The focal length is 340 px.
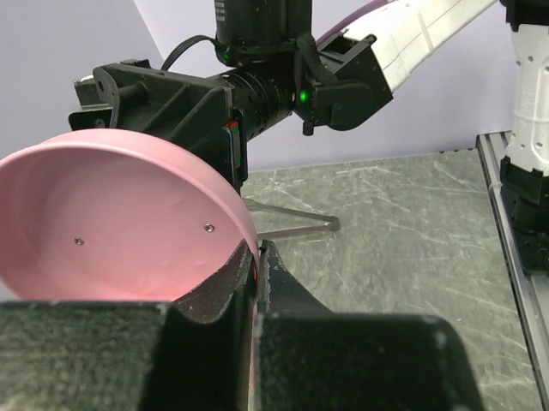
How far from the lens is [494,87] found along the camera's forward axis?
693mm

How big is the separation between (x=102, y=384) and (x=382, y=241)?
2.106 ft

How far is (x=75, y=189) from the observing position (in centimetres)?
14.5

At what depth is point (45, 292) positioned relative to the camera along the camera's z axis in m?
0.155

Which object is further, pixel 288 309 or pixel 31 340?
pixel 288 309

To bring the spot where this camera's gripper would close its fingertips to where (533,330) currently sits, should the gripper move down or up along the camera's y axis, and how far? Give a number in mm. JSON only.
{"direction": "down", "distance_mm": 145}

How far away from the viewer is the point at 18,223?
141mm

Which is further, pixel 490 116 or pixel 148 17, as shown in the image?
pixel 148 17

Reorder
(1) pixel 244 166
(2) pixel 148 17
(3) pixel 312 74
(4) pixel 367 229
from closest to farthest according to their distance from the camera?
(1) pixel 244 166 < (3) pixel 312 74 < (4) pixel 367 229 < (2) pixel 148 17

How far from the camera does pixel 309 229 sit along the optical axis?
0.714m

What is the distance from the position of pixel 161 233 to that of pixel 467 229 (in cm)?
58.6

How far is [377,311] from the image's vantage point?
529mm

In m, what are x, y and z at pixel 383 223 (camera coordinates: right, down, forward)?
(0.216, 0.032, 0.661)

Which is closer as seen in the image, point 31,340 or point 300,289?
point 31,340

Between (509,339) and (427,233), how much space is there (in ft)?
0.710

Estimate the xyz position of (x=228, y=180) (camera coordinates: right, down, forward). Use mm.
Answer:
(-28, -17, 213)

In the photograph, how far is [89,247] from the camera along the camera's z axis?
0.163 metres

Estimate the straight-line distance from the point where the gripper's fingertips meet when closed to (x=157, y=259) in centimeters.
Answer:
5.5

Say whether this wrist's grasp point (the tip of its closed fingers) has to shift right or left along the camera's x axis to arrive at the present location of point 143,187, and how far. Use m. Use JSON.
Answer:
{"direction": "left", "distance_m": 0.051}

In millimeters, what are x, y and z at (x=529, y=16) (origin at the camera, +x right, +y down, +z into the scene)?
(265, -198, 345)

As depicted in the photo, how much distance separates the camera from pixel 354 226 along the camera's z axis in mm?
682

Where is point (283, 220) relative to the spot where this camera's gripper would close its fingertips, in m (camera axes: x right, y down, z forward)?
(0.029, 0.011, 0.615)

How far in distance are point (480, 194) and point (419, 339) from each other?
72.0 cm

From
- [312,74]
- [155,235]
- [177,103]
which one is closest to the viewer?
[155,235]

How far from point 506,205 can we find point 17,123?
2.778ft

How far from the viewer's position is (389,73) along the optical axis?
28.1 cm

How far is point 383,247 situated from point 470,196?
0.667 feet
